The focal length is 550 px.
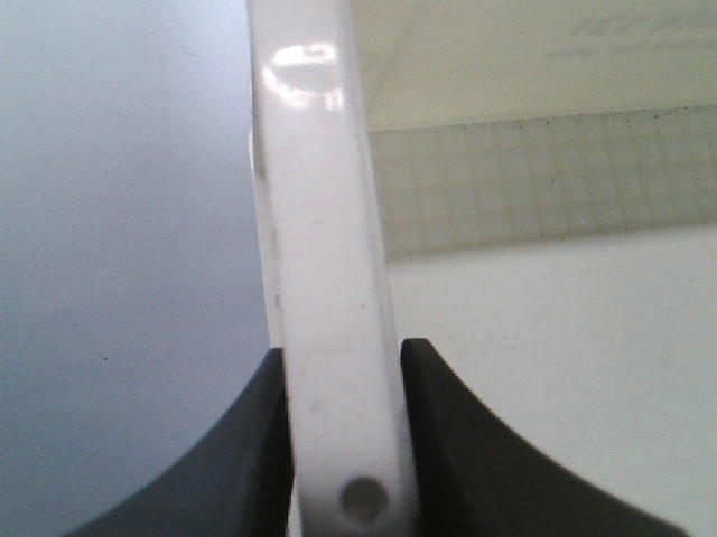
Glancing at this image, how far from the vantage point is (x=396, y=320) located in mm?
346

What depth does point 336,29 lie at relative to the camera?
3.56 inches

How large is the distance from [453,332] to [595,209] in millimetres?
112

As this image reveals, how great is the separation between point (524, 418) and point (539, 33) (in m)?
0.186

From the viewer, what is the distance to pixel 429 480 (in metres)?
0.088

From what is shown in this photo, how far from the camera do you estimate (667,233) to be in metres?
0.322

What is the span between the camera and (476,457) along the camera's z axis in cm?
7.7

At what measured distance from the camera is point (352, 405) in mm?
79

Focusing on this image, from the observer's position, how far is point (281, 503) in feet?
0.306

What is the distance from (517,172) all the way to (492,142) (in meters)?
0.022

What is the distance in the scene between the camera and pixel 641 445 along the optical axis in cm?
29.9

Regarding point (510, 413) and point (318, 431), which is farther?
point (510, 413)

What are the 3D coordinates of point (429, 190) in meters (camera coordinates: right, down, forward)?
(0.048, -0.030, 0.309)

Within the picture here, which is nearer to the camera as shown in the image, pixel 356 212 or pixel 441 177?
pixel 356 212

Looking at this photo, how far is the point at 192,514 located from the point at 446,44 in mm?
217

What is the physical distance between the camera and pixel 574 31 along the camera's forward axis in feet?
0.856

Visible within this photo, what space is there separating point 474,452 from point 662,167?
1.051 feet

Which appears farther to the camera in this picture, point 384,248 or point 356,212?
point 384,248

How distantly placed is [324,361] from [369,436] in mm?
12

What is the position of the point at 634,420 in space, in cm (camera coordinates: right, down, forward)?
(15.4, 9.4, 29.8)

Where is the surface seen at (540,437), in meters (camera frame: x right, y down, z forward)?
(0.098, 0.097, 0.280)
